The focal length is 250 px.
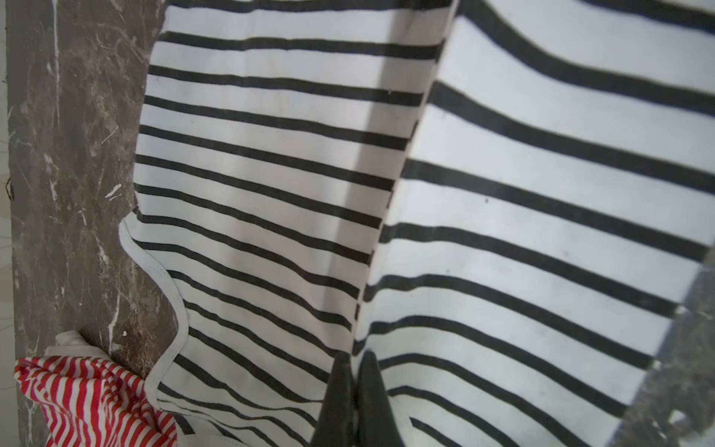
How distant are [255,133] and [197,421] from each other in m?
0.20

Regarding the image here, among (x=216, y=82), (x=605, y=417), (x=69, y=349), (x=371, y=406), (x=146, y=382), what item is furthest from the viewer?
(x=69, y=349)

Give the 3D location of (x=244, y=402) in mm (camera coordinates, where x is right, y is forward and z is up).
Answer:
(-75, 170, -113)

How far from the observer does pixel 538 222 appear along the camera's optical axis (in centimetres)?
8.2

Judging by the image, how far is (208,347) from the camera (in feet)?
0.57

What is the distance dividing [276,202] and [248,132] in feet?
0.13

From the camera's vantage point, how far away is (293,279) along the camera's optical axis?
143 millimetres

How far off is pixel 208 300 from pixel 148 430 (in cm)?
12.0

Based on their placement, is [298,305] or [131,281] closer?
[298,305]

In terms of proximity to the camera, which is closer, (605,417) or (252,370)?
(605,417)

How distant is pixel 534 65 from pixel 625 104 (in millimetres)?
27

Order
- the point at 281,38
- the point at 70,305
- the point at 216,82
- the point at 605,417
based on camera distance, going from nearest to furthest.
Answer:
1. the point at 605,417
2. the point at 281,38
3. the point at 216,82
4. the point at 70,305

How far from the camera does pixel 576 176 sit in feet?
0.25

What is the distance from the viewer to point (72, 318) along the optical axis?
0.26m

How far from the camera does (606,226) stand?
0.08 metres

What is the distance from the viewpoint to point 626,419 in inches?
3.66

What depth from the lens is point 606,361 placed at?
8.8 centimetres

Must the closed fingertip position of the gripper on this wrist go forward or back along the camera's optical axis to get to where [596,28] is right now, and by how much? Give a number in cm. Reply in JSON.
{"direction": "back", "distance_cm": 2.6}

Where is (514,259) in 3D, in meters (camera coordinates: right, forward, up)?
(0.055, 0.086, -0.011)

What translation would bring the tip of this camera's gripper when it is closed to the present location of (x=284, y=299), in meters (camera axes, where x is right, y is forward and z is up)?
(-0.040, 0.054, 0.009)

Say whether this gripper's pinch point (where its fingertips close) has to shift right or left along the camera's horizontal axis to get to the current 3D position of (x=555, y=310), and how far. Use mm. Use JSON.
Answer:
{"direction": "right", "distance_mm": 71}

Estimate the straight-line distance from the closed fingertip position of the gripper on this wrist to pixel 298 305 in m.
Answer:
0.06

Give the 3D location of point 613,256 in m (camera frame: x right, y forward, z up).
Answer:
(0.082, 0.079, -0.009)

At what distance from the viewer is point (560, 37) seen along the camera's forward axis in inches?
2.73

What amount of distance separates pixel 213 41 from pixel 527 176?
16.8 centimetres

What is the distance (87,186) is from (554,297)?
13.35 inches
